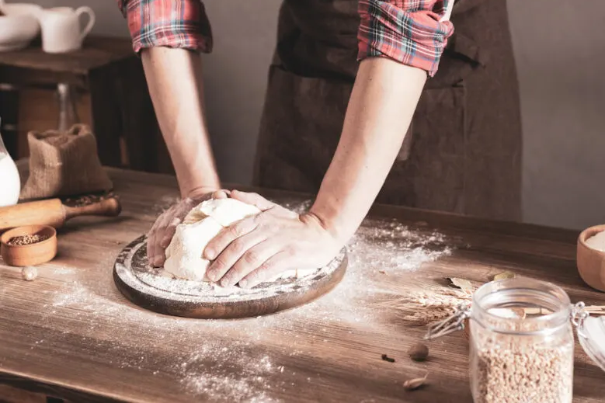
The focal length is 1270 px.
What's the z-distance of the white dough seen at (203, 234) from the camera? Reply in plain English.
About 1.50 metres.
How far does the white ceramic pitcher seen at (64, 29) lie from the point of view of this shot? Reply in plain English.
The camera is 2.61 metres from the white ceramic pitcher seen at (64, 29).
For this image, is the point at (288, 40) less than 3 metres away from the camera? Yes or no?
Yes
